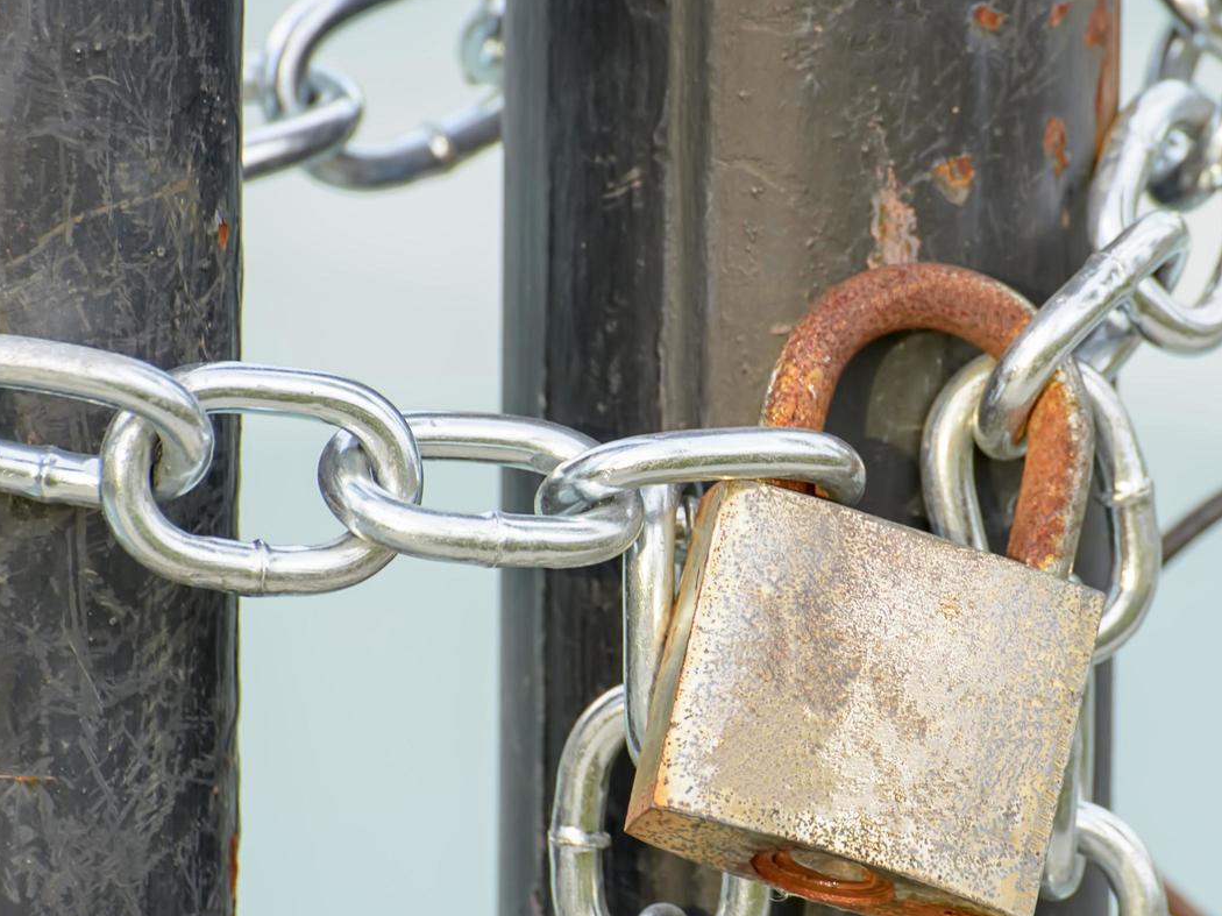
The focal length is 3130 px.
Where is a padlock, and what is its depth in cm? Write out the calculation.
Location: (878, 659)
Edge pixels: (837, 904), (939, 269)
Apparent size = sqrt((939 - 837)^2 + (904 - 269)^2) = 643 px
Actual size ≈ 7.0 cm
Depth = focal length * actual size / apparent size = 3130 * 7.0 / 643 = 34.1 cm
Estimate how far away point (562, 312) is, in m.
0.38
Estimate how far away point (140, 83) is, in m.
0.33
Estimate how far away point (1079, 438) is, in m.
0.35
